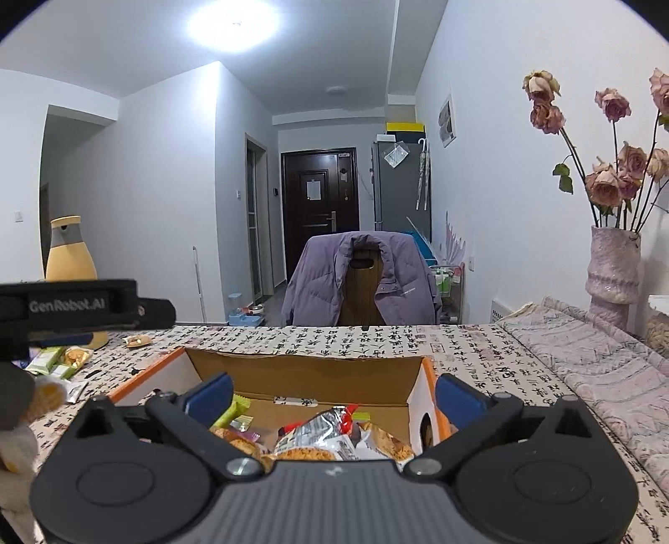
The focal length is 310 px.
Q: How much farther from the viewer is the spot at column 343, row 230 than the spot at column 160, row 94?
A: 7.8 ft
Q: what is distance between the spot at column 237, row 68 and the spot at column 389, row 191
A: 6.9 ft
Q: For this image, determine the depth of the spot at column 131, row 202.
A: 8.4 ft
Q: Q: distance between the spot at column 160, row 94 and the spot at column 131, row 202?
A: 3.9 ft
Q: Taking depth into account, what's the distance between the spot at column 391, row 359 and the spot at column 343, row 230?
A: 14.6 ft
